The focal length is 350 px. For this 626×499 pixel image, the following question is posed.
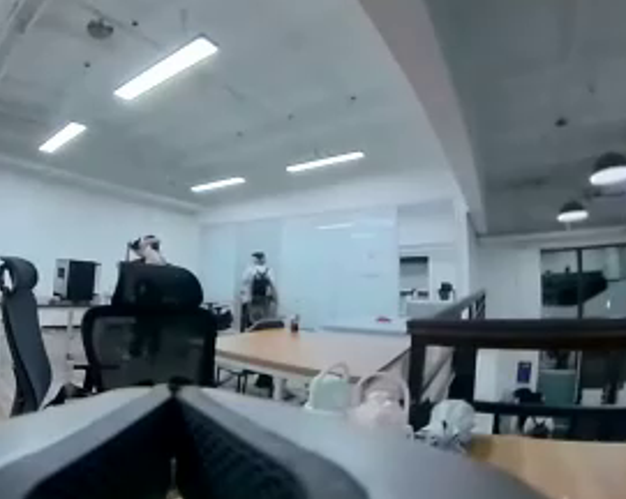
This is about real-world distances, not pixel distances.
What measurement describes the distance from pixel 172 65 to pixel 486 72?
338.0 centimetres

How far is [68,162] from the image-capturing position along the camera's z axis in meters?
4.444

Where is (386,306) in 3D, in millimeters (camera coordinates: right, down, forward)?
(1162, 877, 5689)

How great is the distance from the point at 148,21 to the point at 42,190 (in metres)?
3.284

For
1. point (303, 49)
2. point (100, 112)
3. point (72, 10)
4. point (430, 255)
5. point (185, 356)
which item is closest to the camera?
point (185, 356)

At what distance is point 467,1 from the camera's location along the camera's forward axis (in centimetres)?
268.4

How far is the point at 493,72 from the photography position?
368.0cm

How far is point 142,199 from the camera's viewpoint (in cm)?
554.7

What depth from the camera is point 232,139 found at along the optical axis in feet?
18.574

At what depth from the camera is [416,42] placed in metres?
1.529

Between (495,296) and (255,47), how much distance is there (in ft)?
19.416

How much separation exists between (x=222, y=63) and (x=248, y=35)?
54.5 cm

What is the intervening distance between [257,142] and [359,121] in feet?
5.685

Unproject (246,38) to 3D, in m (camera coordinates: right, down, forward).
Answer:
(-0.589, -2.263, 3.294)

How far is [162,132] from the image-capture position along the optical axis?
502.1 cm

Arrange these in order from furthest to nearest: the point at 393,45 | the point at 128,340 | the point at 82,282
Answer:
the point at 82,282
the point at 393,45
the point at 128,340

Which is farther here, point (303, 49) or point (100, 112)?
point (100, 112)

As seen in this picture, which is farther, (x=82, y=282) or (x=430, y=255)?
(x=430, y=255)

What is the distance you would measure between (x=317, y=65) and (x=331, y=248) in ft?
9.711

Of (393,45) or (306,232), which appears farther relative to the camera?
(306,232)

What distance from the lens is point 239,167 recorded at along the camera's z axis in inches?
249.98

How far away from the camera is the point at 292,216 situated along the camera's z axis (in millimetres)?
6176

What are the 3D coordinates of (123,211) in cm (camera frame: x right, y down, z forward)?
(-317.3, -62.4, 523.4)
